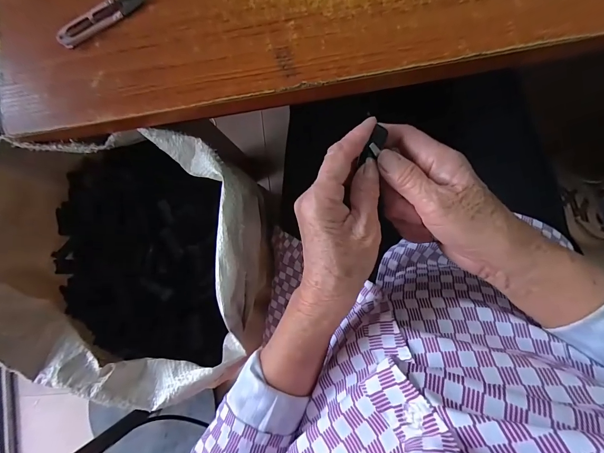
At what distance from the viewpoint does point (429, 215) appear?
0.751 ft

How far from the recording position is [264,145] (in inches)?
36.03

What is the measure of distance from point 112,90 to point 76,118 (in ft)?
0.156

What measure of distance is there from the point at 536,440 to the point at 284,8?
1.218 feet

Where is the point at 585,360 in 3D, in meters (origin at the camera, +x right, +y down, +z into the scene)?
(0.196, 0.092, 0.232)

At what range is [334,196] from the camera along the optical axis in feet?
0.751

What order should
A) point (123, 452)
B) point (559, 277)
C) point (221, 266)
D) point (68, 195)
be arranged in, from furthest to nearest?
point (123, 452)
point (68, 195)
point (221, 266)
point (559, 277)

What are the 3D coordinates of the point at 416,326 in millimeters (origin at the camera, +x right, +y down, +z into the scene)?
(95, 82, 272)

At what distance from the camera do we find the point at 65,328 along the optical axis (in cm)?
36.9

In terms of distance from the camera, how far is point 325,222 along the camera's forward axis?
0.745 feet

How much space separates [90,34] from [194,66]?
11.7 cm

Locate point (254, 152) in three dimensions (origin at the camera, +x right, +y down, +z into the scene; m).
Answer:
(-0.134, -0.211, 0.903)

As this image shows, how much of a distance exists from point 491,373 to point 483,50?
26.9cm

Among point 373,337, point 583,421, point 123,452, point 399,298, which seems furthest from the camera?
point 123,452

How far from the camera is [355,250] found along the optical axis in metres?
0.231

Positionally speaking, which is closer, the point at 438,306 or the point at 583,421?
the point at 583,421

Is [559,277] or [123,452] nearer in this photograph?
[559,277]

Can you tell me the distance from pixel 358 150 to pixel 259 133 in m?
0.713

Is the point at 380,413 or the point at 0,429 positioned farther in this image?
the point at 0,429

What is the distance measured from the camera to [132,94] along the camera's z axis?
316 millimetres

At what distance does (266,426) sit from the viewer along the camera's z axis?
0.821 ft

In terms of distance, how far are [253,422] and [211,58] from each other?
32.7 centimetres

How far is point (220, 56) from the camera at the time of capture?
313mm
